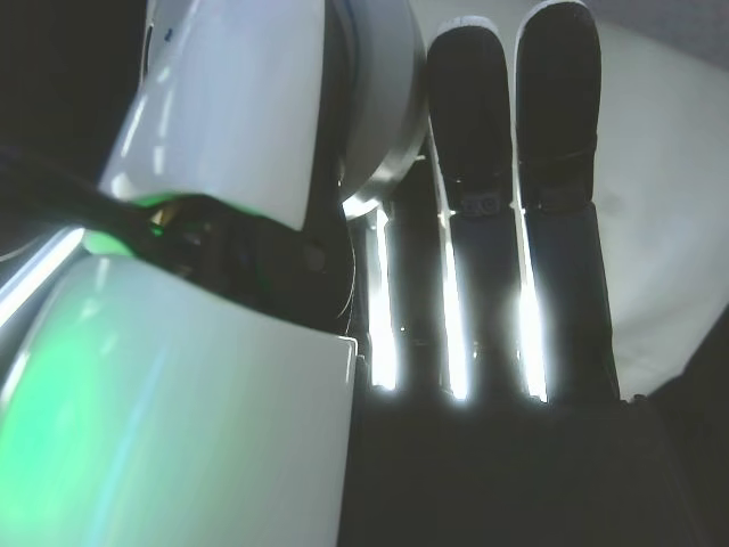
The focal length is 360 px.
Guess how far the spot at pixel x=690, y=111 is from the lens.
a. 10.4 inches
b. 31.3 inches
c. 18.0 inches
a.
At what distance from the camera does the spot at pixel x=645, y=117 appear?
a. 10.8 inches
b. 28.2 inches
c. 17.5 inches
a.
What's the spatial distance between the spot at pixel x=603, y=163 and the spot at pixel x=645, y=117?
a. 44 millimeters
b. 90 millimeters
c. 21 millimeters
a.
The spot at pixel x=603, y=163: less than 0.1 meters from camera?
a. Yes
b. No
b.
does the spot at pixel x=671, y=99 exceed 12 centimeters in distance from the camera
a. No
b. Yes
b.
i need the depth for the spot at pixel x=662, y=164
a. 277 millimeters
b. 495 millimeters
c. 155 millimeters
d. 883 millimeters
a.
